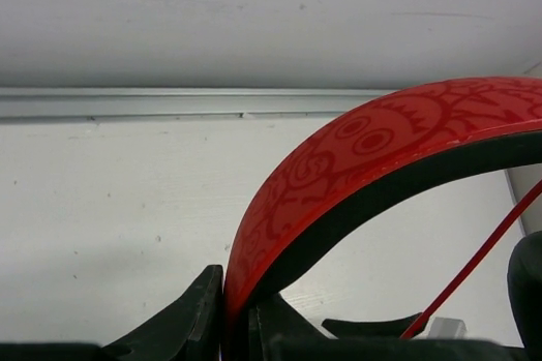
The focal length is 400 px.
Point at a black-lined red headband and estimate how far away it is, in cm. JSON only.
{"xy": [421, 138], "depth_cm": 8.3}
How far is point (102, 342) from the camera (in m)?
0.46
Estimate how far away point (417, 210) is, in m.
0.64
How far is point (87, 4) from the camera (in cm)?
42.4
